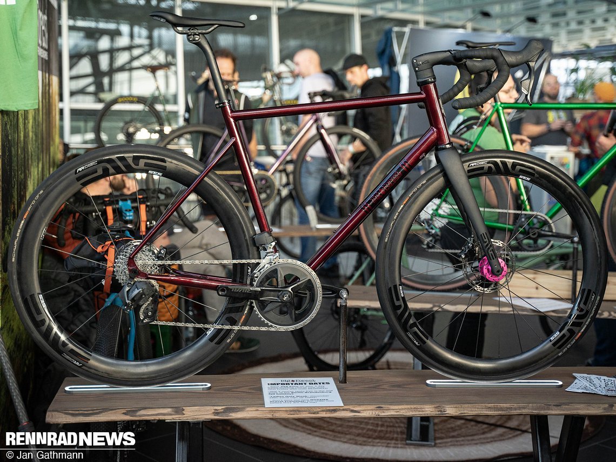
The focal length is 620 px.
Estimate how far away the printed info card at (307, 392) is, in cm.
173.3
